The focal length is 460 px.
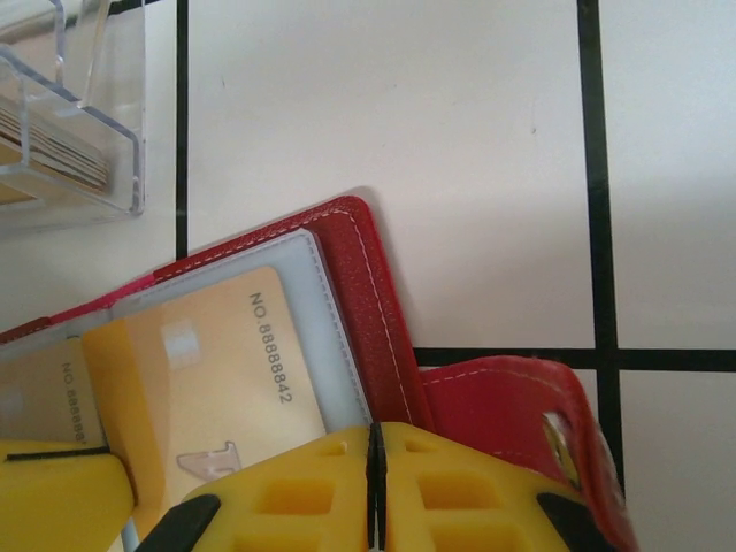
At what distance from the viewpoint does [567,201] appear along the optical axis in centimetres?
8.9

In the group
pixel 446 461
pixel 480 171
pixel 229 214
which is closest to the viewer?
pixel 446 461

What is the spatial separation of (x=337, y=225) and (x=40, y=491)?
77 mm

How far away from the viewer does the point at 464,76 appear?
0.317 ft

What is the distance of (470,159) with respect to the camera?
0.313 feet

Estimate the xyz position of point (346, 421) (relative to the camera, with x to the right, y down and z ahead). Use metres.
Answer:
(-0.004, 0.030, 0.097)

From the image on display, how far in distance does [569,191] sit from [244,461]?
0.09 metres

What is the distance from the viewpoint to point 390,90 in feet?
0.33

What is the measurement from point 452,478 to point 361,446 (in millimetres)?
17

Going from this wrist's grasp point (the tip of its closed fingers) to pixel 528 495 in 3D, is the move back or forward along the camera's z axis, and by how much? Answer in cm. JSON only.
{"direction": "back", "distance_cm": 3.1}

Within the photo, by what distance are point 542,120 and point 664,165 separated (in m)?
0.02

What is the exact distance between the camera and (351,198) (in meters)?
0.10

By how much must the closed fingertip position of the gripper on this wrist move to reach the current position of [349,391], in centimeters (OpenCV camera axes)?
(-0.6, -1.1, 0.4)

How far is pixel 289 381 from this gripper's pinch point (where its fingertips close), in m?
0.02

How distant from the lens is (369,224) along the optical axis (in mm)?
100

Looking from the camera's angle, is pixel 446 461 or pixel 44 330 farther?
pixel 44 330

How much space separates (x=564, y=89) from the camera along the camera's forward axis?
9.0 cm

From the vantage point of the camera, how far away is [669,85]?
0.08 m

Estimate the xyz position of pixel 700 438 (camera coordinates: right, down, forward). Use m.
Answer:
(0.059, 0.028, 0.080)

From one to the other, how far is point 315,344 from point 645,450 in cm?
6.7

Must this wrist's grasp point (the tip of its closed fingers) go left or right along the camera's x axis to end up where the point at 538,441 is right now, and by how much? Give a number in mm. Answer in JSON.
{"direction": "right", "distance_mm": 30}

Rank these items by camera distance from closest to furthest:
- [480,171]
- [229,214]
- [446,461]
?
[446,461]
[480,171]
[229,214]

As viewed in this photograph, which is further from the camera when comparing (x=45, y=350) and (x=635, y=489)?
(x=45, y=350)

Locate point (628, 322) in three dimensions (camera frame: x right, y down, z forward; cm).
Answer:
(4.9, 0.8, 8.4)

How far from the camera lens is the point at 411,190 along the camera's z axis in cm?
9.9

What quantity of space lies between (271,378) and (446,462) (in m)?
0.04
